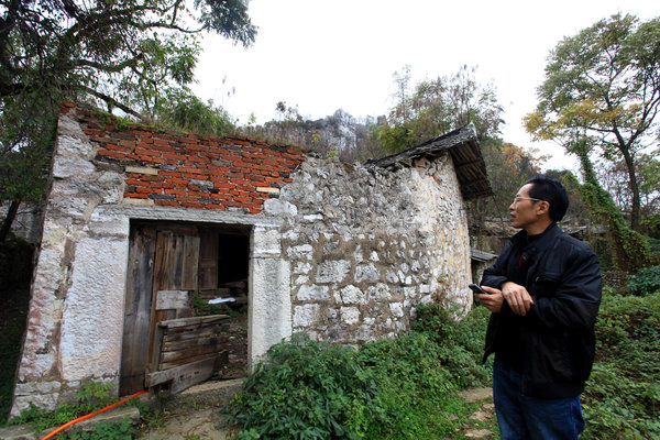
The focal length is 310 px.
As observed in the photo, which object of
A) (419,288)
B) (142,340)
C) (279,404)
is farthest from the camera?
(419,288)

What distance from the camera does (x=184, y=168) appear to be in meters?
3.47

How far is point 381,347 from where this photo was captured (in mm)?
4117

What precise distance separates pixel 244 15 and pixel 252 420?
849 centimetres

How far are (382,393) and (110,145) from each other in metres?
3.88

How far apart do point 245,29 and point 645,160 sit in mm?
21023

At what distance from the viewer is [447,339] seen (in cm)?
457

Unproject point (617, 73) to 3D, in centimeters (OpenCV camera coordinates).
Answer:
(1451, -741, 1541)

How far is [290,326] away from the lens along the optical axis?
3740 millimetres

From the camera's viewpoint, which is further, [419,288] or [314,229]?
[419,288]

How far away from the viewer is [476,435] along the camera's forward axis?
3.05m

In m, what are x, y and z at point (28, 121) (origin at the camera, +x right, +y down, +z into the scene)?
(-3.48, -1.13, 3.52)

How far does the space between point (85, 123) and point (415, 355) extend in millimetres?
4687

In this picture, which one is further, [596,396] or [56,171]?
[596,396]

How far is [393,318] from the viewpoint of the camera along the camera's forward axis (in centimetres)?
452

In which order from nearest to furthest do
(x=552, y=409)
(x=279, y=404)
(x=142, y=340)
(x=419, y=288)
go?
(x=552, y=409), (x=279, y=404), (x=142, y=340), (x=419, y=288)

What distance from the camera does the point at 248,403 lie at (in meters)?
3.04

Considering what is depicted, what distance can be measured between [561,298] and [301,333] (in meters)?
2.74

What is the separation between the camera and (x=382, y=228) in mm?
4676

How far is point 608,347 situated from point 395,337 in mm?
3628

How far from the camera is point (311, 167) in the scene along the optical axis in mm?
4199

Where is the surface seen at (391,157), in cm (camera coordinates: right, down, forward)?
(112, -114, 562)

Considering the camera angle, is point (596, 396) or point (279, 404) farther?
point (596, 396)
